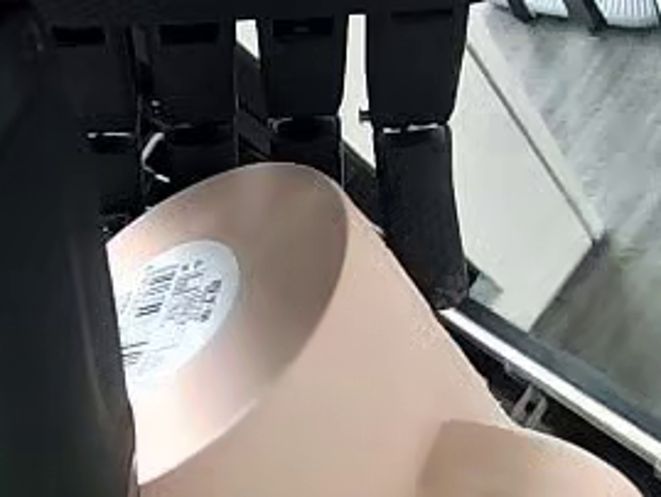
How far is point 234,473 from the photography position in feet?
0.319

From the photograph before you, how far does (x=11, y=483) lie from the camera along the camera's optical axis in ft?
0.193

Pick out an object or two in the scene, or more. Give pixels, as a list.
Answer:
- pale pink mug (340,488)

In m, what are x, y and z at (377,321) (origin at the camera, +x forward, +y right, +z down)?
(0.106, 0.006, 0.010)

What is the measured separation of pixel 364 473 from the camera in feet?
0.360

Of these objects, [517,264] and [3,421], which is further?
[517,264]

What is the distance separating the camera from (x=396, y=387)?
4.36 inches

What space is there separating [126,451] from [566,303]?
2.293ft

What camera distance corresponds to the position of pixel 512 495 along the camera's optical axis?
0.410 ft

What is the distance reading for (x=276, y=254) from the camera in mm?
108

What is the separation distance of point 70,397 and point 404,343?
6.0 centimetres

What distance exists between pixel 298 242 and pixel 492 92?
40.7 cm

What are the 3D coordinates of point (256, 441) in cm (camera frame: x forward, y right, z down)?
(9.7, -1.0, 2.5)

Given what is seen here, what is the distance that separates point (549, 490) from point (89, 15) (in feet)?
0.326

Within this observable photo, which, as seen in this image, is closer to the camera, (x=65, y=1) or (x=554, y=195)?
(x=65, y=1)

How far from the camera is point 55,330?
5.9 cm

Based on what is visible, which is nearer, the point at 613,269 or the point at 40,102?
the point at 40,102

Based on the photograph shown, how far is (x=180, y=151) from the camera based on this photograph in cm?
14.6
